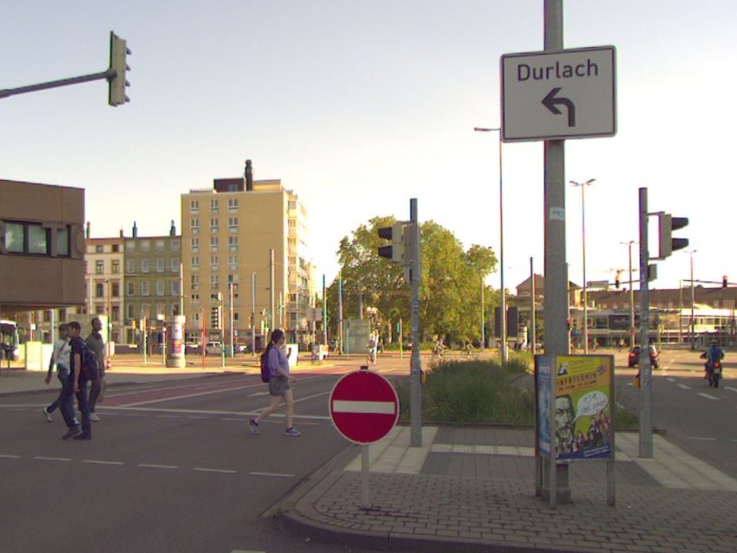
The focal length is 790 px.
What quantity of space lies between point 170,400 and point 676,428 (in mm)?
10285

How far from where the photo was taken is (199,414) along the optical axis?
1458cm

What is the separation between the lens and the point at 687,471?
9485mm

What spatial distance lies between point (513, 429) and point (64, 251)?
76.7ft

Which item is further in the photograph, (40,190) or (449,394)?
(40,190)

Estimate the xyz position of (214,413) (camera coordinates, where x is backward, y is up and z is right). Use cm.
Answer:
(-1521, -260, -305)

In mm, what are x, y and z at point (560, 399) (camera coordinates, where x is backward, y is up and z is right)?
(-7017, -1022, 1604)

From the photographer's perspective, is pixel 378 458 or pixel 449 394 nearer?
pixel 378 458

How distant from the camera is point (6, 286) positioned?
2928cm

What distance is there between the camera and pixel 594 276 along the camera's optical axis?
205ft

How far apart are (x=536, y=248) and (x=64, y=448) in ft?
20.8

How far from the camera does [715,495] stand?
24.8 feet

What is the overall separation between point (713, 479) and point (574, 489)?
219cm

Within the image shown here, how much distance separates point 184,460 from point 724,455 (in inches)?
280

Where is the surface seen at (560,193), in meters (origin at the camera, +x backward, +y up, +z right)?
(-7.47, 0.70, 1.67)

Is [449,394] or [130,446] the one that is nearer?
[130,446]

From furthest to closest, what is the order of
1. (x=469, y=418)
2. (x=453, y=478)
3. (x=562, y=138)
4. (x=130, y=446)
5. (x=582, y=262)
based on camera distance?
(x=582, y=262), (x=469, y=418), (x=130, y=446), (x=453, y=478), (x=562, y=138)

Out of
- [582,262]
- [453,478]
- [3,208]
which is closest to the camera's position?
[453,478]

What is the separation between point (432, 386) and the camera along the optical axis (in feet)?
54.6

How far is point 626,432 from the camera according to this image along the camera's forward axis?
1342 centimetres

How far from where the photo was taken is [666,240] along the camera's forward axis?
11316mm

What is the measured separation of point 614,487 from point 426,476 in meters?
1.73

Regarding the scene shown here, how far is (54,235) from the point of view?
31.0 metres
